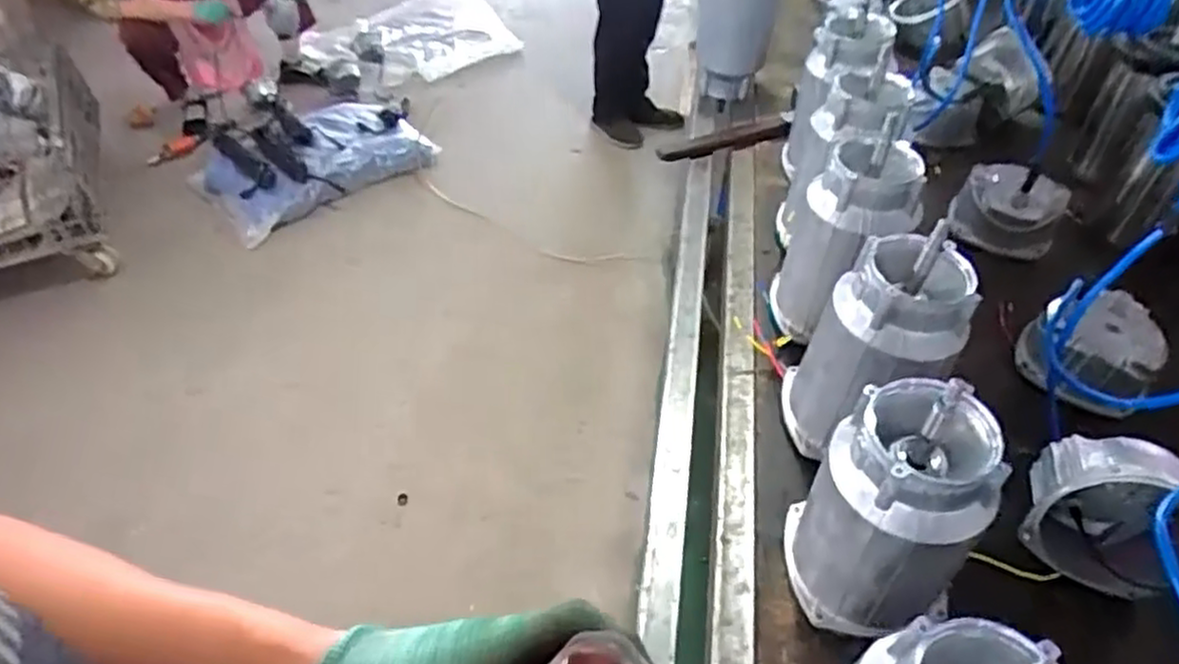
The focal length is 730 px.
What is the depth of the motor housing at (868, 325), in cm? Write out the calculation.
Edge pixels: (780, 403), (977, 274)
Actual size ≈ 22.3 cm
Apparent size = √((977 − 780)² + (403 − 274)²) = 235 px
Depth = focal length × actual size ÷ apparent size = 730 × 22.3 ÷ 235 = 69.3 cm
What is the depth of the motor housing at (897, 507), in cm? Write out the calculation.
Edge pixels: (962, 381), (818, 628)
Actual size ≈ 22.7 cm
Apparent size = √((962 − 818)² + (628 − 381)²) = 286 px
Depth = focal length × actual size ÷ apparent size = 730 × 22.7 ÷ 286 = 57.9 cm
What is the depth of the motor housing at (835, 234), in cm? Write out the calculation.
Edge pixels: (920, 156), (770, 313)
Actual size ≈ 24.0 cm
Apparent size = √((920 − 770)² + (313 − 156)²) = 217 px
Depth = focal length × actual size ÷ apparent size = 730 × 24.0 ÷ 217 = 80.7 cm
